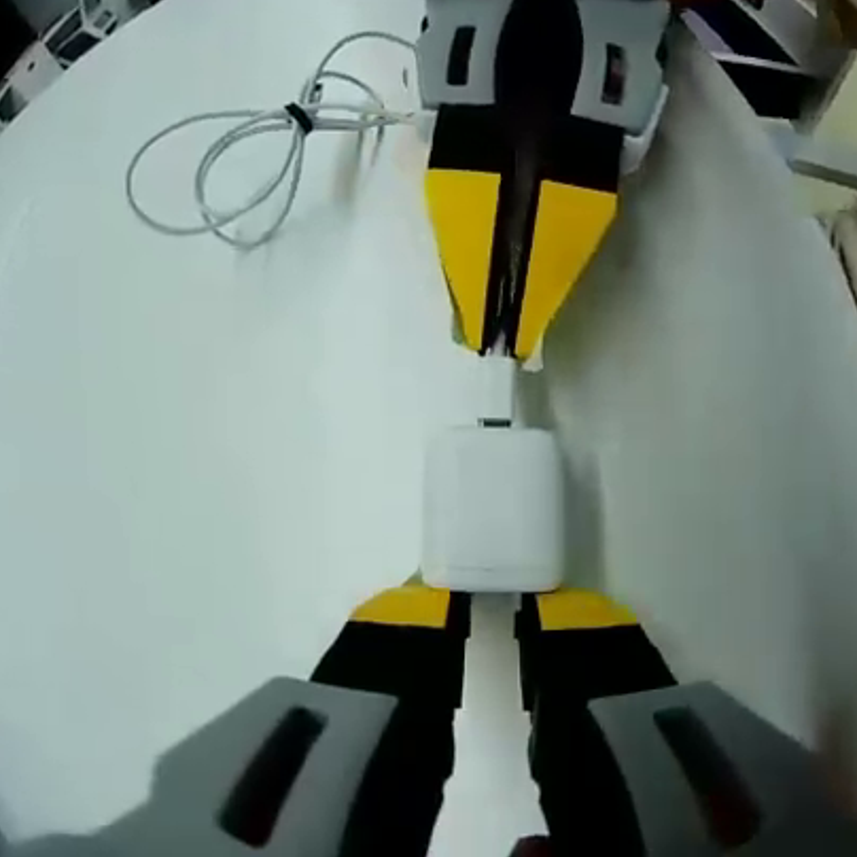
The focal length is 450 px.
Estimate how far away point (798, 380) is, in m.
0.136
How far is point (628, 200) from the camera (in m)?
0.165
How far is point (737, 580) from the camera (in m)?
0.118
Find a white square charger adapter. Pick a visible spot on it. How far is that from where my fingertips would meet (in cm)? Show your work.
Where the fingertips would meet: pixel (474, 536), depth ≈ 12.4 cm
White square charger adapter: pixel (495, 478), depth ≈ 10.3 cm
Ahead = object depth − fingertip depth = 10.3 − 12.4 = -2.1 cm
Right of the fingertips ≈ 0.5 cm
Down from the fingertips ≈ -2.4 cm
Total distance = √(ahead² + right² + down²) = √((-2.1)² + 0.5² + (-2.4)²) = 3.2 cm
